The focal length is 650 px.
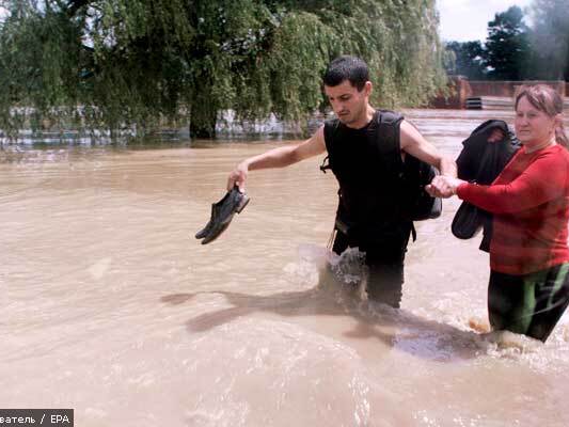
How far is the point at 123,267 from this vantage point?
4.76m

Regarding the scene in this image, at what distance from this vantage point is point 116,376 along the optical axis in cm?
282

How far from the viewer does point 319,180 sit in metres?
9.30

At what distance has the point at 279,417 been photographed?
2535 millimetres

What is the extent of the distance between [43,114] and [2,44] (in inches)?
64.0

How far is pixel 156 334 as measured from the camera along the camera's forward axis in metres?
3.32

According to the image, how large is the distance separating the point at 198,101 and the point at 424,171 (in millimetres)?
12051

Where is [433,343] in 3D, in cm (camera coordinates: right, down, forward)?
(76, 66, 330)

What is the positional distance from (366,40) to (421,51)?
2003mm

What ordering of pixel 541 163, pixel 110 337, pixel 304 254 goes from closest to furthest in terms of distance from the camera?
pixel 541 163 < pixel 110 337 < pixel 304 254

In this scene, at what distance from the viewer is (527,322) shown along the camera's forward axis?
2975 mm

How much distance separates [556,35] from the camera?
1526 inches

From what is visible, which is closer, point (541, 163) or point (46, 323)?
point (541, 163)

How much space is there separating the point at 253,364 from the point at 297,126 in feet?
43.5

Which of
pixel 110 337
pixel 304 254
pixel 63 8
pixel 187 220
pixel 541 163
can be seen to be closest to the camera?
pixel 541 163

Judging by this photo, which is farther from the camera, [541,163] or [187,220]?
[187,220]

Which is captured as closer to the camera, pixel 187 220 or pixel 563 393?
pixel 563 393

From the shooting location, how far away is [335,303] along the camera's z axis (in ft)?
12.4

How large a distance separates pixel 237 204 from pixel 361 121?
0.77m

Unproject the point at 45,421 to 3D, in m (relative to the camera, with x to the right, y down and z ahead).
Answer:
(-0.93, 0.81, 2.51)

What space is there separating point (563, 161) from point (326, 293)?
1.68 meters

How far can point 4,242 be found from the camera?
17.9ft

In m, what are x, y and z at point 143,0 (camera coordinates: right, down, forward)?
(-2.92, -4.41, 13.38)
